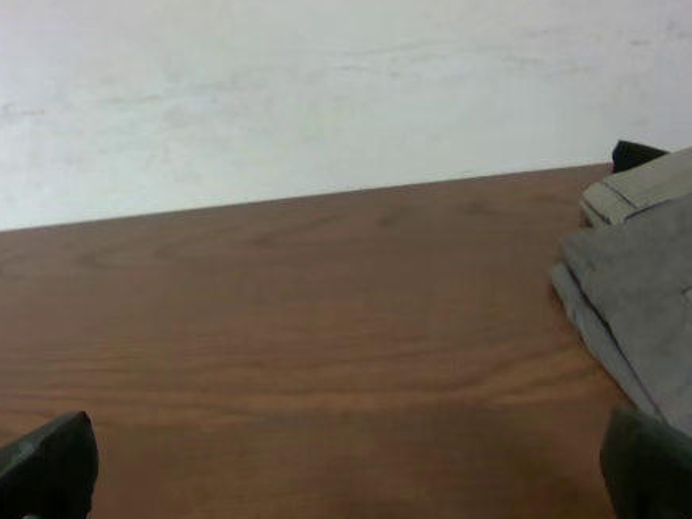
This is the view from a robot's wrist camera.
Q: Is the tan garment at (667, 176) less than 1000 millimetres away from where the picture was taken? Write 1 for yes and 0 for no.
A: 1
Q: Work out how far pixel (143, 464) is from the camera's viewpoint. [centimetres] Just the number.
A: 30.7
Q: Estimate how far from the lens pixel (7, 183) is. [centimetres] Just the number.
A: 61.2
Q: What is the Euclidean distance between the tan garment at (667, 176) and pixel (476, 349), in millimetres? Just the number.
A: 245
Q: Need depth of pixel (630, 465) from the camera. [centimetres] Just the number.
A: 8.6
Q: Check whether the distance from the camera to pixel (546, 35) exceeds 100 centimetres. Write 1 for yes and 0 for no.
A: 0
